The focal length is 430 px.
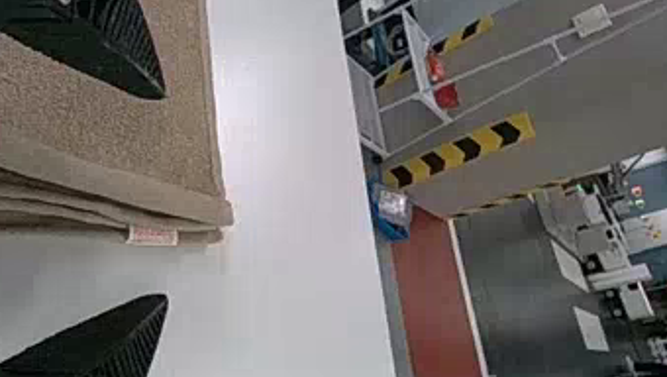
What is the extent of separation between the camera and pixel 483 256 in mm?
3476

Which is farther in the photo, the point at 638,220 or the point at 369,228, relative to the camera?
the point at 638,220

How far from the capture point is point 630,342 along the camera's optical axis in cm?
879.1

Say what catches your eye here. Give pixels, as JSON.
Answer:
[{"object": "towel", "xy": [85, 107]}]

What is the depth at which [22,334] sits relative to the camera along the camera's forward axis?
177 mm

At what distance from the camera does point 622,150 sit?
220.1cm

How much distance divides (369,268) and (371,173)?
190.5 cm

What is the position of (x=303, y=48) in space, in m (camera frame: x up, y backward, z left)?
(0.148, -0.452, 0.032)

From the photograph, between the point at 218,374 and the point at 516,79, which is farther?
the point at 516,79

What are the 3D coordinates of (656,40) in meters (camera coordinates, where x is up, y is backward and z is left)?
(0.582, -1.676, -1.266)

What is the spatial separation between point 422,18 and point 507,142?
95.2 cm

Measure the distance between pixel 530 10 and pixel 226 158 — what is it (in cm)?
221.6

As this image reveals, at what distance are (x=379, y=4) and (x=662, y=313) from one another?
1159.2cm

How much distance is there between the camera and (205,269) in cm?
26.0

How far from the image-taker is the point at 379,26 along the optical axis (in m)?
2.67

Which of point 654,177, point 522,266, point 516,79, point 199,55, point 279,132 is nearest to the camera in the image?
point 199,55

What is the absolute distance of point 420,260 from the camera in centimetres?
251.2

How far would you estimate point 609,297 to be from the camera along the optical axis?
333.43 inches
